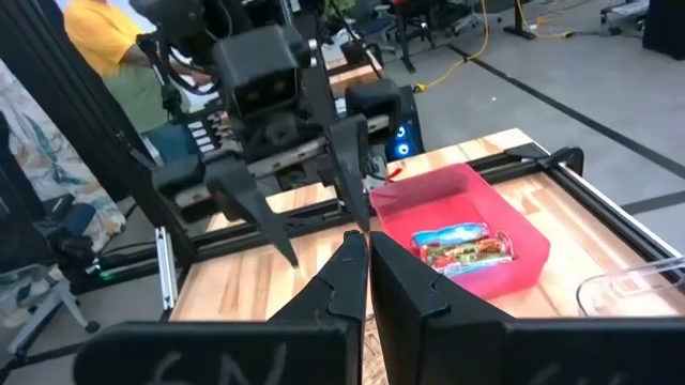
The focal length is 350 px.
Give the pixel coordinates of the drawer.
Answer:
No drawer visible
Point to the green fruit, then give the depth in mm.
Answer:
No green fruit in this image
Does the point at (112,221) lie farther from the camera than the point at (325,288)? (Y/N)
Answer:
Y
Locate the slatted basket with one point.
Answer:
Not in view
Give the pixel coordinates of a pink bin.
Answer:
(512,231)
